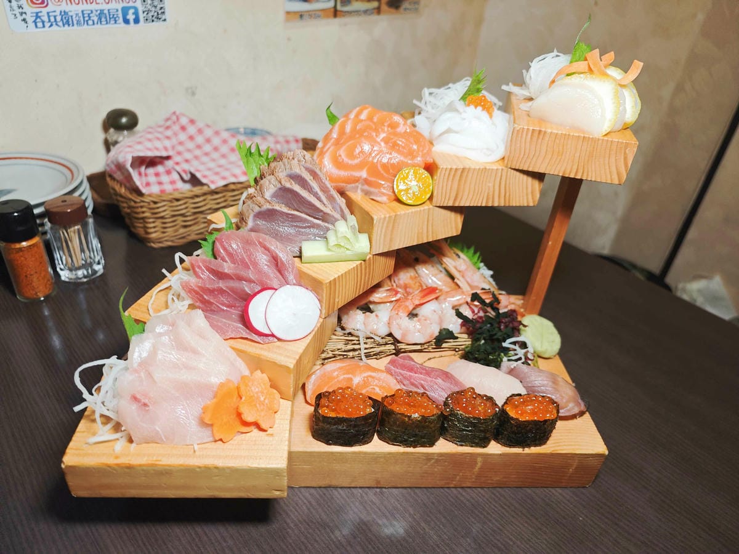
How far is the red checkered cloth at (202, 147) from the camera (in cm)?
71.5
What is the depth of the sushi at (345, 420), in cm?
35.9
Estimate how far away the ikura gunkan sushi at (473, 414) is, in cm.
36.7
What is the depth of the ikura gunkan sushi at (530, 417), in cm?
37.1
